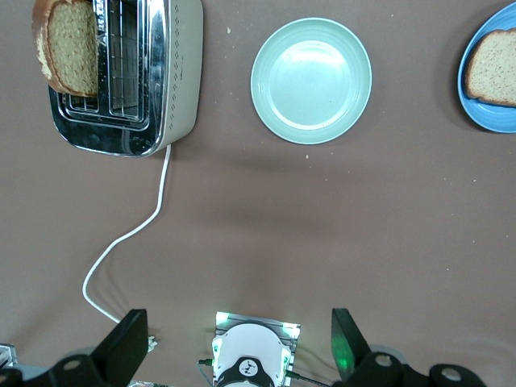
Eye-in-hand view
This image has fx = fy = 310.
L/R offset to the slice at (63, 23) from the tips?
left by 206 mm

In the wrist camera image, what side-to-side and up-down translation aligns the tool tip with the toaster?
left by 120 mm; up by 228 mm

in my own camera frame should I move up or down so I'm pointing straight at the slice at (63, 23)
up

